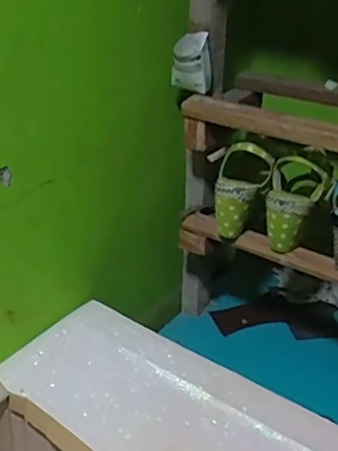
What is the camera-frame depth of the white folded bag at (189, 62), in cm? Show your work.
Edges: (200, 31), (200, 94)
Real size parallel to the image plane ≈ 9.2 cm
Size in pixels = 94 - 31 = 63 px
Focal length ≈ 570 px
Depth = focal length * real size / size in pixels = 570 * 9.2 / 63 = 83.2 cm
